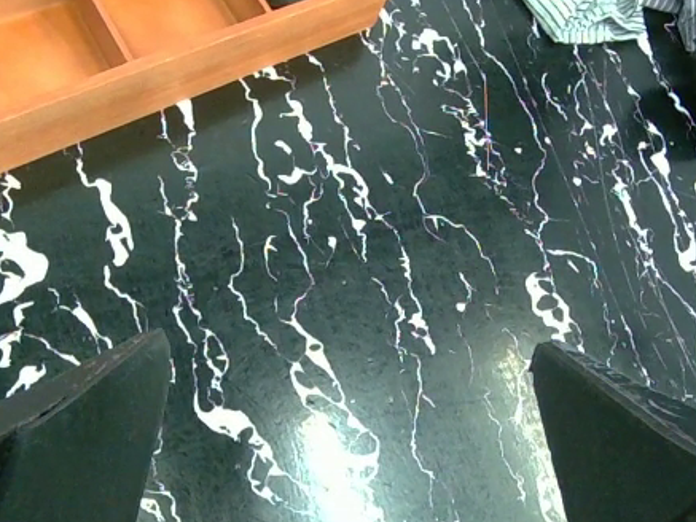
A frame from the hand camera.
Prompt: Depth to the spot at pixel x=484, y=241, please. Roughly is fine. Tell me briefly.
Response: Estimated at 16 inches.

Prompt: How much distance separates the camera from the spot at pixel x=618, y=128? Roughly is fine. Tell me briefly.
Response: Looks like 18 inches.

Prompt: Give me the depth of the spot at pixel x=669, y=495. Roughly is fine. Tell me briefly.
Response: 3 inches, roughly.

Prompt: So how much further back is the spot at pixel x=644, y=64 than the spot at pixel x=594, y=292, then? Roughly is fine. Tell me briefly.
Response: Something like 3 inches.

